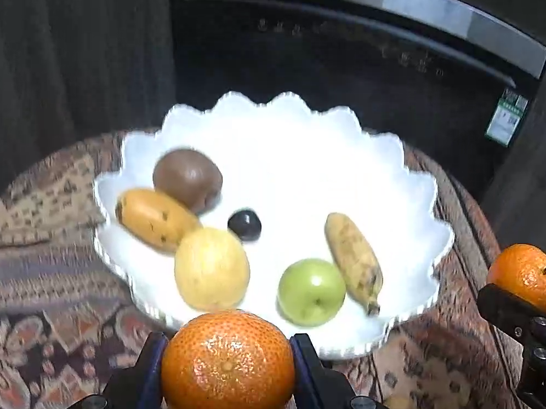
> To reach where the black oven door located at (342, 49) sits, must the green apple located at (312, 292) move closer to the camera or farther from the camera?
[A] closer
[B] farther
B
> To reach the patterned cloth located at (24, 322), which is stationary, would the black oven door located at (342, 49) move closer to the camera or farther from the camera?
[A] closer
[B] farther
A
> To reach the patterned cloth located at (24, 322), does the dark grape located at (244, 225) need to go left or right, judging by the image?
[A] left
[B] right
A
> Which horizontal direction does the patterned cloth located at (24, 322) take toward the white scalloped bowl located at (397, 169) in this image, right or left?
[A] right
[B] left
A
